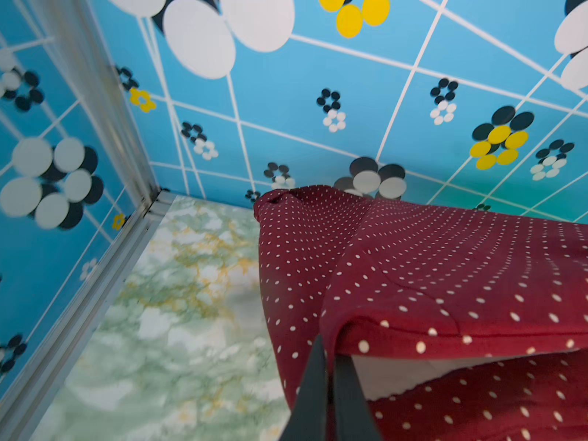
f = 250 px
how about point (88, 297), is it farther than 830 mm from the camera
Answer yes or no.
No
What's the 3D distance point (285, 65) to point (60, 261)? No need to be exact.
Approx. 433 mm
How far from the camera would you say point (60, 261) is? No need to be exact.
Approx. 419 mm
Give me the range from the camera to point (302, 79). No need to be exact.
Approx. 364 mm
